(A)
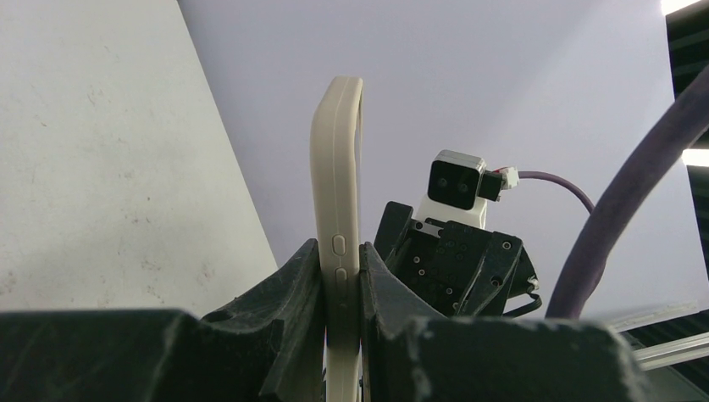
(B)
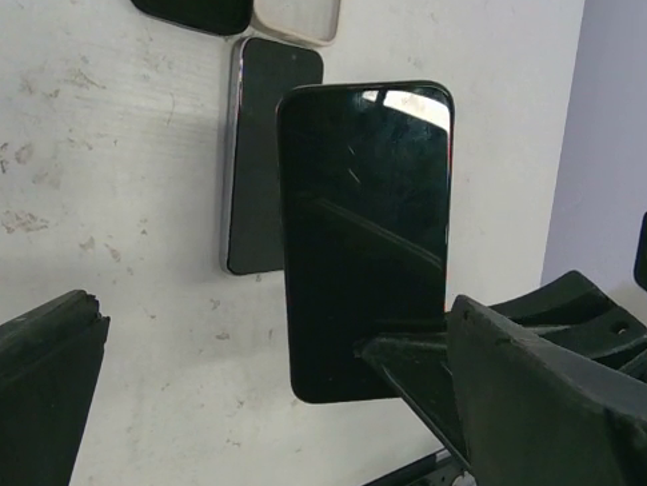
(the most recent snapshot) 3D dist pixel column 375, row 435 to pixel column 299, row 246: 33.3 cm.
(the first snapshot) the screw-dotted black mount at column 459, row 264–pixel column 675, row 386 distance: 362.7 cm.
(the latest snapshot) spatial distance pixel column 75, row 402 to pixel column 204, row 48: 24.7 cm.
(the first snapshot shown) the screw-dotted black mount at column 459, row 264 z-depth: 28.7 cm.
